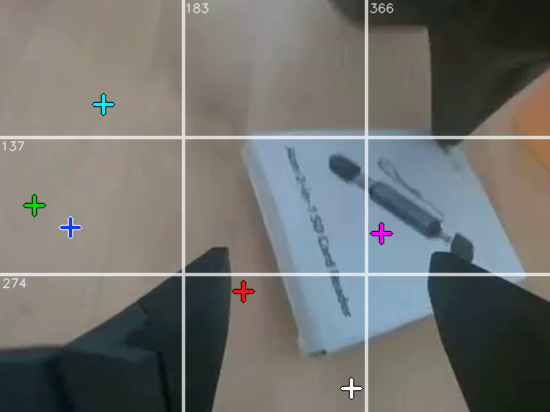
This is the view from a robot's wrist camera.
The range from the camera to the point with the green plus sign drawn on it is six inches.
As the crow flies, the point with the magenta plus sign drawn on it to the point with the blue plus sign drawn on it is five inches.
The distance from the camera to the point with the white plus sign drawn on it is seven inches.
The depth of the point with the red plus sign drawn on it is seven inches.
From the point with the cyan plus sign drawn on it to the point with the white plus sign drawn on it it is six inches.
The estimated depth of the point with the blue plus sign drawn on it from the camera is six inches.
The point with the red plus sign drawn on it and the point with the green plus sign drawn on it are three inches apart.
